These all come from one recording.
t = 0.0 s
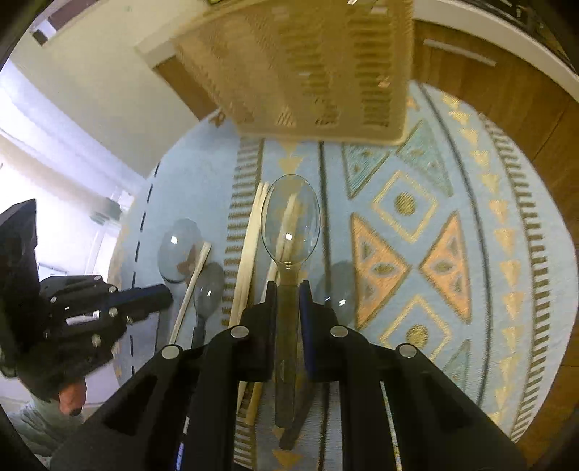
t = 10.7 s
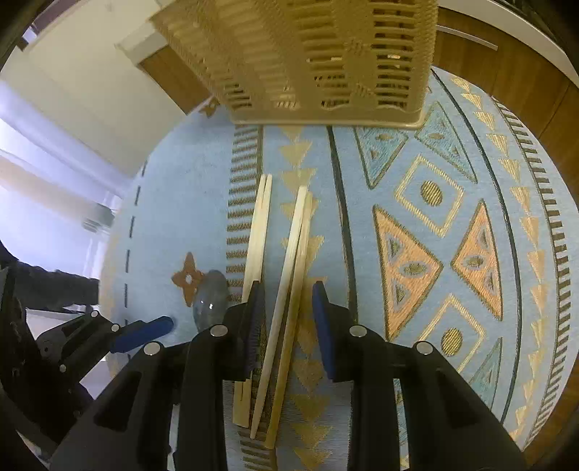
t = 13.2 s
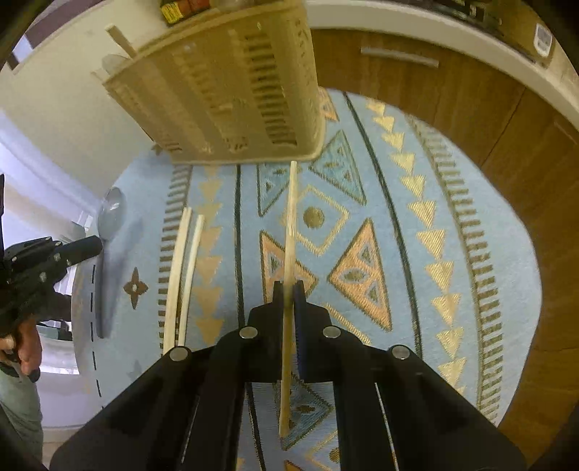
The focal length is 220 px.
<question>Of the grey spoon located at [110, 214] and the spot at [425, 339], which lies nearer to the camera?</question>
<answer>Pretty sure it's the spot at [425, 339].</answer>
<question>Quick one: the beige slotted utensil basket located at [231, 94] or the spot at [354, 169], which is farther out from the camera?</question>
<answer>Probably the spot at [354, 169].</answer>
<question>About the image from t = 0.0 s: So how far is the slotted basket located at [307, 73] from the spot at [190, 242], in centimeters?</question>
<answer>The distance is about 19 centimeters.</answer>
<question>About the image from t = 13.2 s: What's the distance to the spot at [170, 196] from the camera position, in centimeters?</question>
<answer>23 centimeters or so.</answer>
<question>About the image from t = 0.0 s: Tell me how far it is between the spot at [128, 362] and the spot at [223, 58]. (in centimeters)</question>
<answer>Roughly 35 centimeters in a straight line.</answer>
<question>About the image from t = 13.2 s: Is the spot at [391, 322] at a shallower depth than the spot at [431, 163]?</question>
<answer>Yes</answer>
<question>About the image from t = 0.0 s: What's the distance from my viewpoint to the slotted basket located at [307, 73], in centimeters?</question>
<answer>The camera is 13 centimeters from the slotted basket located at [307, 73].</answer>
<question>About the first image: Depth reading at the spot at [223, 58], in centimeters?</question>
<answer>It's about 13 centimeters away.</answer>
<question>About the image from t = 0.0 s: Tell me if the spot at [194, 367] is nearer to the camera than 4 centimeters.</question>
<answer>No</answer>
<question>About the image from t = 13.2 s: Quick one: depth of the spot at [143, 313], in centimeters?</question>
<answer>Somewhere near 19 centimeters.</answer>
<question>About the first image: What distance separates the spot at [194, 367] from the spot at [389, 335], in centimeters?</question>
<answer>Around 13 centimeters, point to point.</answer>
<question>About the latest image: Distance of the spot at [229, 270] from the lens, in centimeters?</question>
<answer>It's 18 centimeters away.</answer>
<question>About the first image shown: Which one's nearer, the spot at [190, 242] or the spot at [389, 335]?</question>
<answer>It looks like the spot at [389, 335] is nearer.</answer>
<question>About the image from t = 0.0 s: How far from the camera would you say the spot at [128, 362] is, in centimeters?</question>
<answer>About 20 centimeters.</answer>
